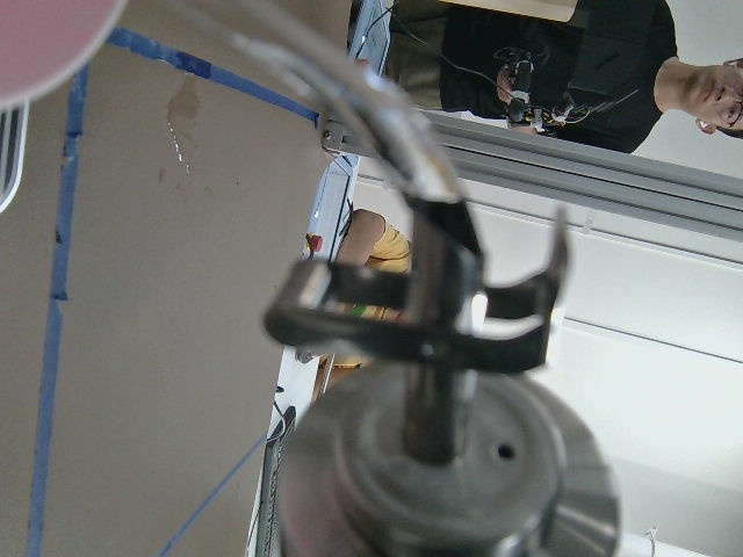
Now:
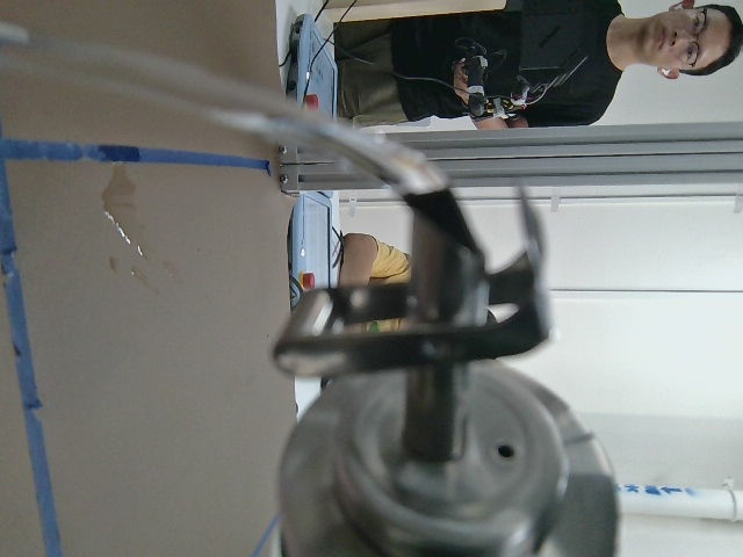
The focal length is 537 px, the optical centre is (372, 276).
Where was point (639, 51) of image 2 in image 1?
[683, 98]
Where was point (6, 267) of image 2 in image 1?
[68, 149]
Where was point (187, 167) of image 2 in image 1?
[247, 97]
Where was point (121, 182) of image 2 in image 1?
[188, 95]
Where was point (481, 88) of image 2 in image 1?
[525, 95]
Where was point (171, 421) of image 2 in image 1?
[174, 347]
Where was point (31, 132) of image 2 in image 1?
[121, 18]
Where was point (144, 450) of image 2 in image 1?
[145, 369]
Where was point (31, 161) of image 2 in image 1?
[115, 48]
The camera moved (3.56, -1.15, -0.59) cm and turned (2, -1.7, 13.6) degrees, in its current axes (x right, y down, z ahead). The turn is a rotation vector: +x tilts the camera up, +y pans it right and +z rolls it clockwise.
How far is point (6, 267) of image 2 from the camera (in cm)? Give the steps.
Match in image 1: (68, 149)
Lens distortion: small
Corrected for the turn = (68, 149) rotated by (-2, 1.7, -13.6) degrees = (72, 242)
Disparity in x = 72 - 6 = 66 px
Pixels from centre = 72 - 372 = -300 px
Depth = (focal length * move right - pixels from centre * move ahead) / disparity = (537 * 3.56 - (-300) * (-0.59)) / 66 = (1911.72 - 177) / 66 = 1734.72 / 66 = 26.3 cm
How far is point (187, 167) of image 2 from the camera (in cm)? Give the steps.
Match in image 1: (247, 97)
Lens distortion: small
Corrected for the turn = (247, 97) rotated by (-2, 1.7, -13.6) degrees = (229, 150)
Disparity in x = 229 - 187 = 42 px
Pixels from centre = 229 - 372 = -143 px
Depth = (focal length * move right - pixels from centre * move ahead) / disparity = (537 * 3.56 - (-143) * (-0.59)) / 42 = (1911.72 - 84.37) / 42 = 1827.35 / 42 = 43.5 cm
